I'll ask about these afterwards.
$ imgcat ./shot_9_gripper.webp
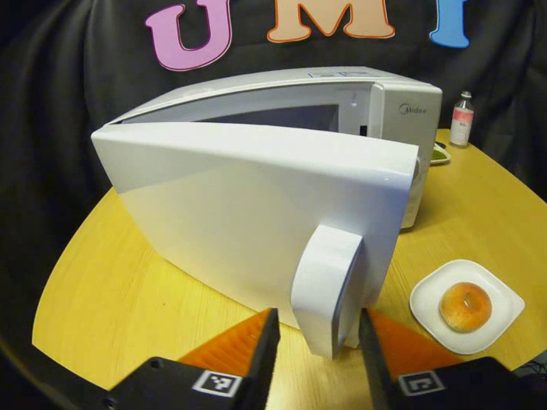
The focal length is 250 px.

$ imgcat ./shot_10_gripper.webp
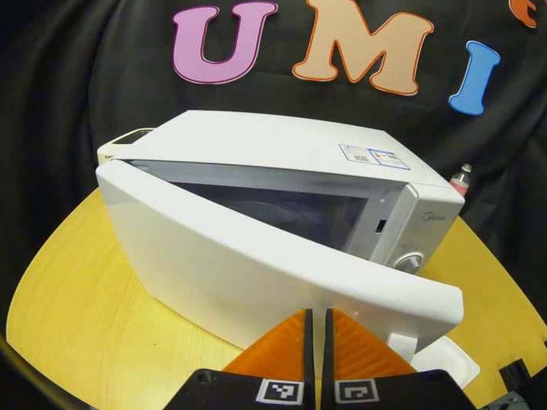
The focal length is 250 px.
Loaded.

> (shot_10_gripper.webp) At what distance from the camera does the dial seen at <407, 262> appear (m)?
Roughly 0.268 metres.
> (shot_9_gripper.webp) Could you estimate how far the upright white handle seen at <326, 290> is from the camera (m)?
I'd say 0.101 metres.
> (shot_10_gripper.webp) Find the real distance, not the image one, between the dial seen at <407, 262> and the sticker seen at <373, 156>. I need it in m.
Best guess: 0.159 metres.
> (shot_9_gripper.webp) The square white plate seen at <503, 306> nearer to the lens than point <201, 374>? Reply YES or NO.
NO
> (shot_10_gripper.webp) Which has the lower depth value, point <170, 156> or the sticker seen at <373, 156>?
point <170, 156>
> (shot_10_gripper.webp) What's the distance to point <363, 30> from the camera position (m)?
It's roughly 0.456 metres from the lens.
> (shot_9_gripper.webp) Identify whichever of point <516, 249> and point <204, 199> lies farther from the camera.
The farther one is point <516, 249>.
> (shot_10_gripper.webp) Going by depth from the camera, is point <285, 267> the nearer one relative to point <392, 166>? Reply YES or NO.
YES
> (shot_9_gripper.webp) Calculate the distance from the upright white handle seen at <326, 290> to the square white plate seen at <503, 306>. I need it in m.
roughly 0.288 metres
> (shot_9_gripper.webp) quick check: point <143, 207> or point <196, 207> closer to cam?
Closer: point <196, 207>
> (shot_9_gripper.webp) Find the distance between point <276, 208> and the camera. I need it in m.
0.127 metres from the camera.
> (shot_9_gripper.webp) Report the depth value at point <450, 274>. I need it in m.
Looks like 0.251 metres.
